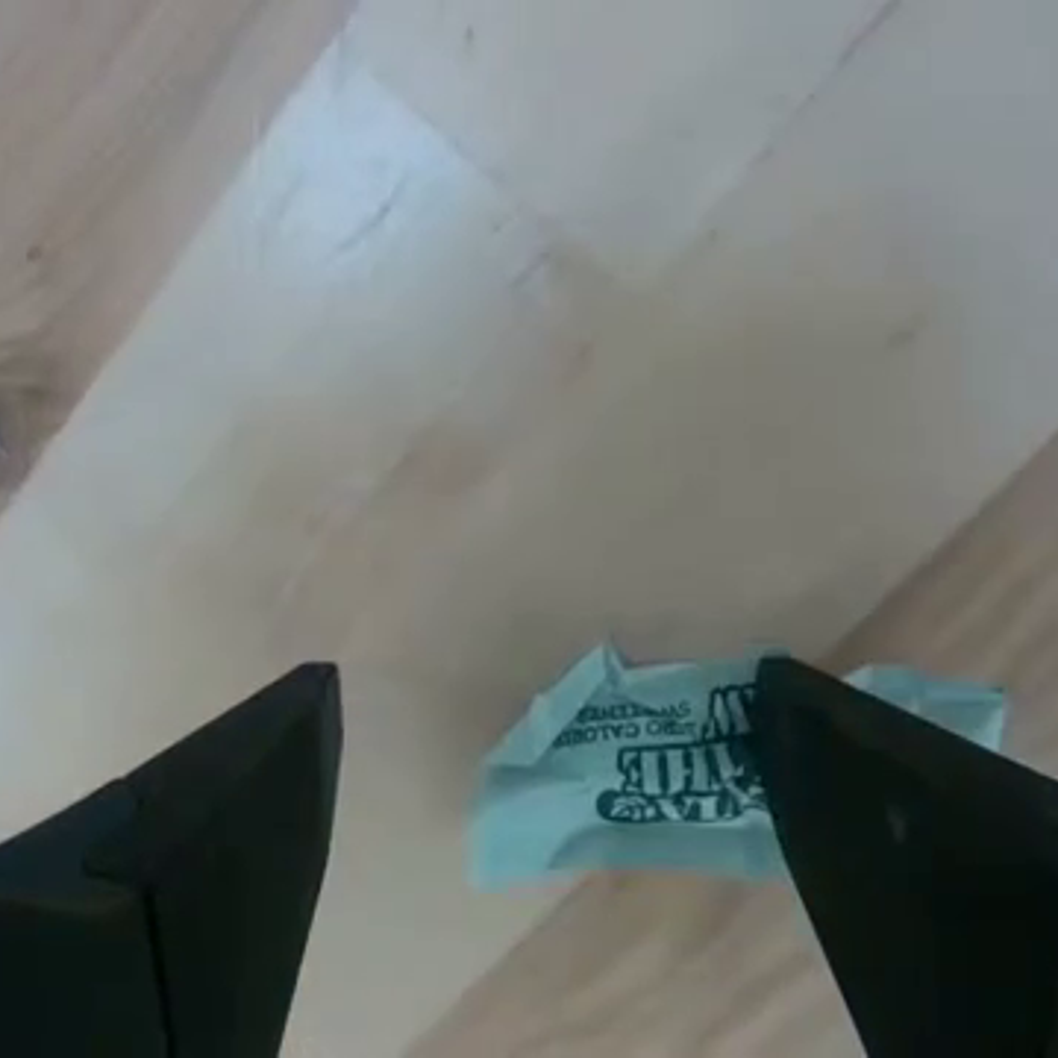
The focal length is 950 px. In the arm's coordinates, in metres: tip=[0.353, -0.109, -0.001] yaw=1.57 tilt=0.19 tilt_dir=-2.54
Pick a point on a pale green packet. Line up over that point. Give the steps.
Pale green packet: at (621, 783)
Spot straight below the gripper: (557, 679)
Gap right in the image ≈ 0.008 m
Gap up in the image ≈ -0.012 m
Image right, in the arm's axes = (cos(yaw), sin(yaw)) = (cos(1.57), sin(1.57)) = (0.001, 1.000)
Image up, in the arm's axes = (-sin(yaw), cos(yaw)) = (-1.000, 0.001)
Move = gap right × image right + gap up × image up = 0.008 × (0.001, 1.000) + (-0.012) × (-1.000, 0.001) = (0.012, 0.008) m
New position = tip + move = (0.353, -0.109) + (0.012, 0.008) = (0.365, -0.101) m
Distance to move = √(0.012² + 0.008²) = 0.014 m
Lined up to begin with (within 0.02 m)? 0.014 < 0.02, so yes
